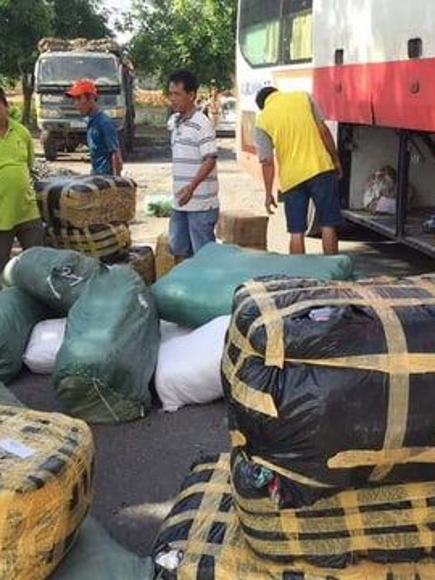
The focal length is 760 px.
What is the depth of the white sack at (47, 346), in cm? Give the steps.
Opposite edges: (53, 318), (34, 373)
Physical span: about 32.1 cm
Apparent span = sqrt((53 - 34)^2 + (373 - 318)^2) = 58 px
Distance from the camera = focal length * physical span / apparent span = 760 * 32.1 / 58 = 420.6 cm
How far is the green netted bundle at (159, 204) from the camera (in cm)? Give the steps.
Opposite edges: (143, 206), (172, 206)
Physical span: about 36.8 cm
Apparent span = 172 - 143 = 29 px
Distance from the camera = focal length * physical span / apparent span = 760 * 36.8 / 29 = 964.4 cm
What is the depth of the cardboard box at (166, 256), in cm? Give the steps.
Opposite edges: (160, 234), (162, 277)
Physical span: about 33.6 cm
Apparent span = sqrt((162 - 160)^2 + (277 - 234)^2) = 43 px
Distance from the camera = focal length * physical span / apparent span = 760 * 33.6 / 43 = 593.9 cm
